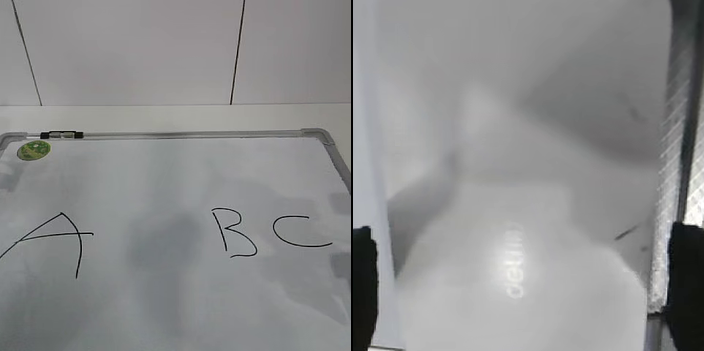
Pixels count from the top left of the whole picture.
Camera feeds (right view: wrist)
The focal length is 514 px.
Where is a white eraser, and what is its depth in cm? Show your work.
Pixel: (522, 182)
Opposite edges: (387, 182), (658, 182)
Span in the image = 658 − 387 = 271 px
True span ≈ 5.9 cm
Distance from the camera = focal length × true span / span in the image = 514 × 5.9 / 271 = 11.2 cm
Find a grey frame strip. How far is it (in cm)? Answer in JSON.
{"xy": [676, 139], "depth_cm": 13.5}
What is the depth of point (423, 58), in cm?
10.7
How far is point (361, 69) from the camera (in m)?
0.142
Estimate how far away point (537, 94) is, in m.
0.105
